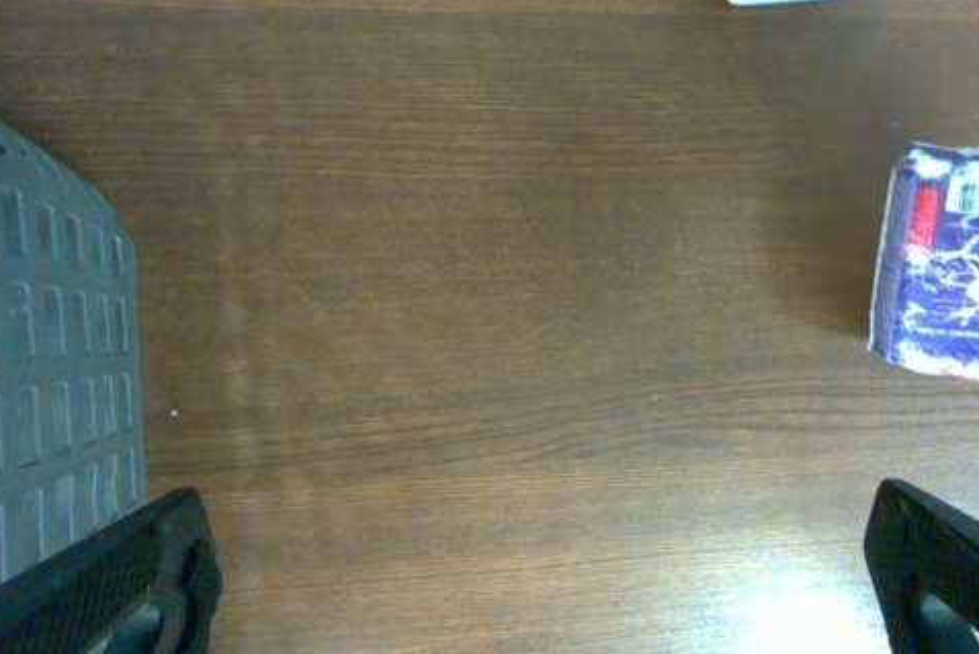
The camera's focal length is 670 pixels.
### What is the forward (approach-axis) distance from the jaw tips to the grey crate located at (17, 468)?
Approximately 0.106m.

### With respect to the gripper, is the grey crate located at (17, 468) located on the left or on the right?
Left.

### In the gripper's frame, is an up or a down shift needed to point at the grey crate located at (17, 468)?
Down.

